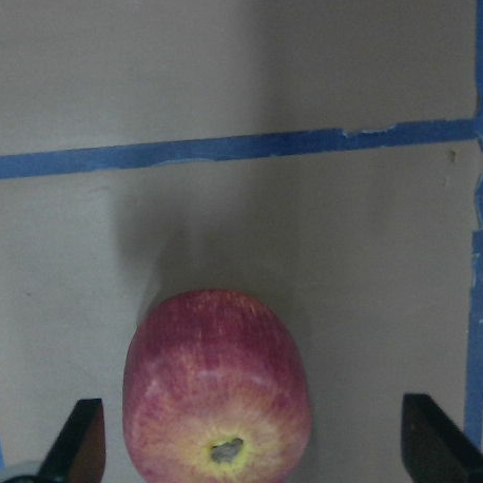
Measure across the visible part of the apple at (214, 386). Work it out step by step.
Actual span ≈ 6.8 cm
Endpoints: (123, 386), (307, 386)
Apparent span = 307 − 123 = 184 px
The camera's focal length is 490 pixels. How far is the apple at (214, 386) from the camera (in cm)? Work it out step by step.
Distance = focal length × actual span / apparent span = 490 × 6.8 / 184 = 18.1 cm
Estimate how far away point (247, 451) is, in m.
0.170
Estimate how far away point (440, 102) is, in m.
0.207
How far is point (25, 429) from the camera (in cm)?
23.6
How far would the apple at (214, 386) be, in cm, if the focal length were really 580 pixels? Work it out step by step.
Distance = focal length × actual span / apparent span = 580 × 6.8 / 184 = 21.4 cm
